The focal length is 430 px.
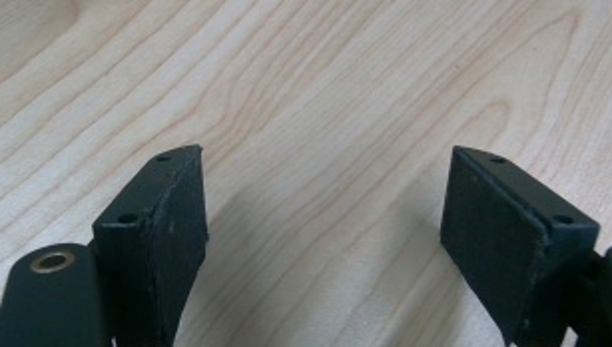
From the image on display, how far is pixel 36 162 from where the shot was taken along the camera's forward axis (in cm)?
11.5

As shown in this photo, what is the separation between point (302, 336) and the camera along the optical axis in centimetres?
9.6

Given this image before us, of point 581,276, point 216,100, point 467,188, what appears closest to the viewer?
point 581,276

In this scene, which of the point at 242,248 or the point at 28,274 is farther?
the point at 242,248

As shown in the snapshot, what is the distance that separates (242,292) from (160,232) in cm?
3.7

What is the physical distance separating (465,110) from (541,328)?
0.076 metres

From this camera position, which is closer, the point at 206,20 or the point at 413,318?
the point at 413,318

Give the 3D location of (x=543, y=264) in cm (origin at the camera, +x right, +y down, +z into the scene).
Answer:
(3.4, 1.3, 6.1)

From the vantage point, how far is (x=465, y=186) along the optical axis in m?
0.084

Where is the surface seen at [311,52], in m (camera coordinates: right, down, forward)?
(0.002, -0.037, 0.136)

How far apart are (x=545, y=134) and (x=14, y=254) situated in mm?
144

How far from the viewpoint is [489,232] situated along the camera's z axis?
7.5cm

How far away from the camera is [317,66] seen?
0.437 ft

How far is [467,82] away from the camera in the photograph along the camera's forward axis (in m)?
0.132

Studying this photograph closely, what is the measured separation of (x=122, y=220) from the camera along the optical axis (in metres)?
0.067

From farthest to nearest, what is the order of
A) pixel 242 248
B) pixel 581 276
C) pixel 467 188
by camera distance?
pixel 242 248 → pixel 467 188 → pixel 581 276

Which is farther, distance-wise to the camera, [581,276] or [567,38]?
[567,38]

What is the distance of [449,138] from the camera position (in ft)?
0.402

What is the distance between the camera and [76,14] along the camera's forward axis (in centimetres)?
14.0

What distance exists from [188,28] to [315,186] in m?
0.068

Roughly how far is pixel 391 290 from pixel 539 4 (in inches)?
4.44

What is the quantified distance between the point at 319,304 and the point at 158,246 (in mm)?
45

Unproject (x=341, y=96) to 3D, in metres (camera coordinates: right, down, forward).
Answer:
(0.010, -0.022, 0.128)
